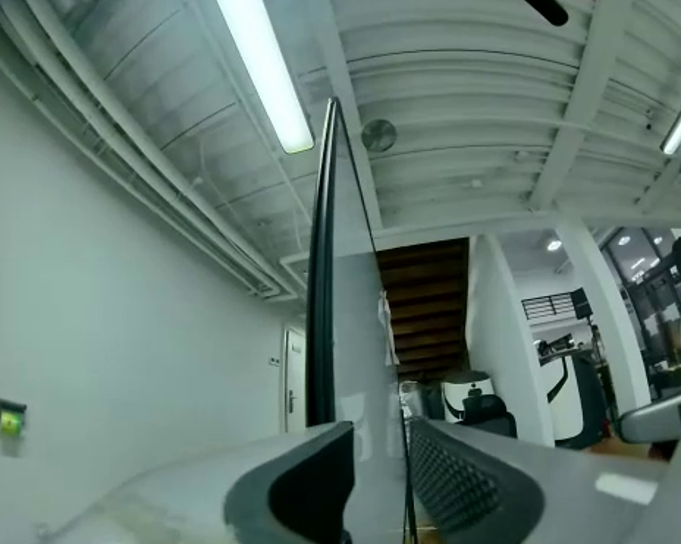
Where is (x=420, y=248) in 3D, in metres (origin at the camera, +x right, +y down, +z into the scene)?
(0.862, -0.271, 2.321)

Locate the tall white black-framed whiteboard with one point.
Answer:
[350,293]

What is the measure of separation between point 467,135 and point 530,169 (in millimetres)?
778

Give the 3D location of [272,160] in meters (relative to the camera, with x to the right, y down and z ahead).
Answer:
(-0.551, -0.892, 1.709)

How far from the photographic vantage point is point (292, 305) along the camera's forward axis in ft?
11.90

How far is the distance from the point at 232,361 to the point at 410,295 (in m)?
2.12

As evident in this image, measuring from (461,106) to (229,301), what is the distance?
8.956 ft

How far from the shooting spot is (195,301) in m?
1.90

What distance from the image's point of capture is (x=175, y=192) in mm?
1510

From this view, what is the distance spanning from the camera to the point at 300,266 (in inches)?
100.00

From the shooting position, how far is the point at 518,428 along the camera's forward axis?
130.9cm

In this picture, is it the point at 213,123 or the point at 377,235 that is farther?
the point at 377,235

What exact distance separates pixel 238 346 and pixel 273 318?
0.81 metres

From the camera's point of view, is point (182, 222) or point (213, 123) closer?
point (213, 123)

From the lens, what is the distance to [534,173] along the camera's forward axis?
5.224ft

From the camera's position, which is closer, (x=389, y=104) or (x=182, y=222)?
(x=389, y=104)

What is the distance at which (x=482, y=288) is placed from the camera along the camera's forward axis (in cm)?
217.9

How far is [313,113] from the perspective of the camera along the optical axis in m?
1.40
